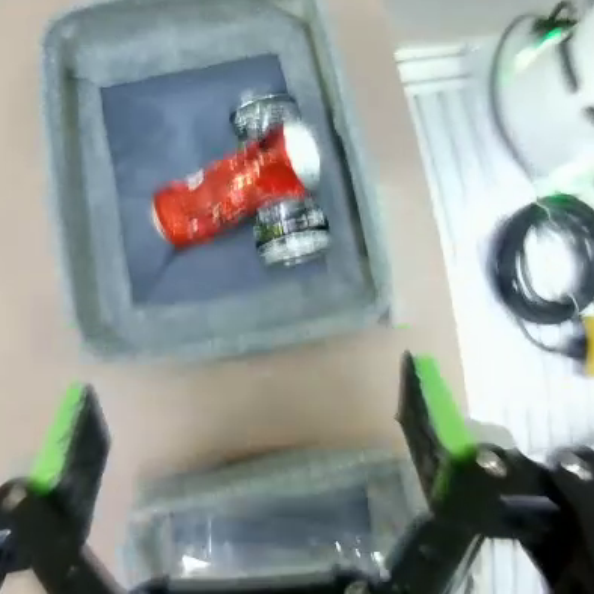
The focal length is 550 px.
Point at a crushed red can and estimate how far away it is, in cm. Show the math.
Pixel: (278, 165)
Opposite edges: (157, 229), (316, 149)
Apparent span = √((316 - 157)² + (229 - 149)²) = 178 px
Physical span ≈ 13.2 cm
Distance from the camera = focal length · physical span / apparent span = 550 · 13.2 / 178 = 40.8 cm
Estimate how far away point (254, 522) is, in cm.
40.4
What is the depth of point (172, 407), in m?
0.43
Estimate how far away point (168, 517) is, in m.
0.39
